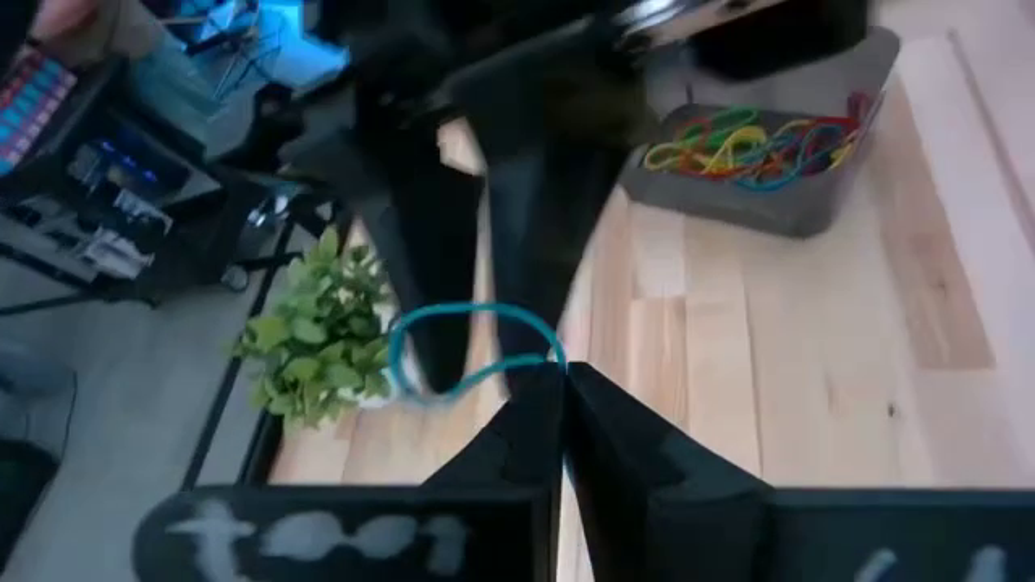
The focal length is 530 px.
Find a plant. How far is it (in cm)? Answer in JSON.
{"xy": [317, 341], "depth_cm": 36.0}
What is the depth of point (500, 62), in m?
0.106
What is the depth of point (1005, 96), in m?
0.384
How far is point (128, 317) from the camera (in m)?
2.577
